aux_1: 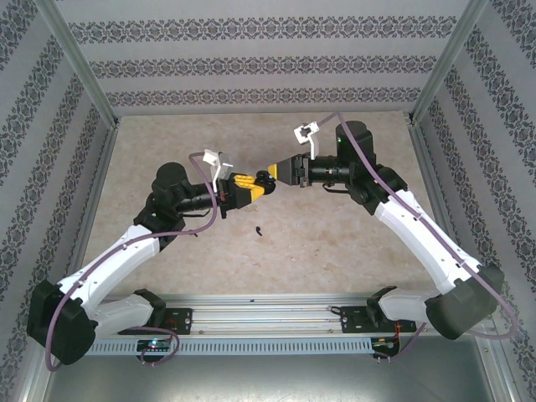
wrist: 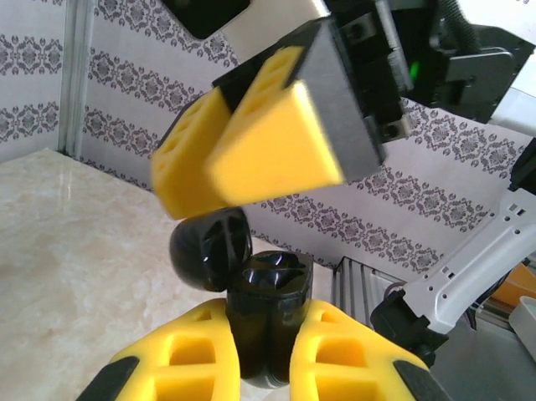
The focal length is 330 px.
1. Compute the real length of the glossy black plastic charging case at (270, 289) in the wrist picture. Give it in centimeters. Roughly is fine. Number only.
4
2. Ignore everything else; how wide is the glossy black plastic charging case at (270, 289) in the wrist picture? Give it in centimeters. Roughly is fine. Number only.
2
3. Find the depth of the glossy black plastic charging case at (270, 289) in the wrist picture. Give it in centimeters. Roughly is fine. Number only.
8
